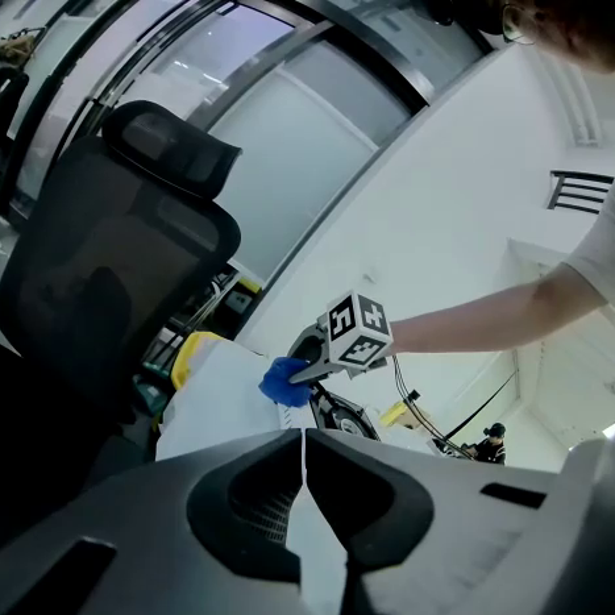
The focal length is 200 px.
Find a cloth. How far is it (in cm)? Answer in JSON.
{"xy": [279, 383], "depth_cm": 35.4}
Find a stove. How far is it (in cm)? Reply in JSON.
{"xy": [336, 414], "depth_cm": 38.6}
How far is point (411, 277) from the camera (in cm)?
112.7
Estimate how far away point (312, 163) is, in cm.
102.4
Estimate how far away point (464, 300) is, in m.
1.291
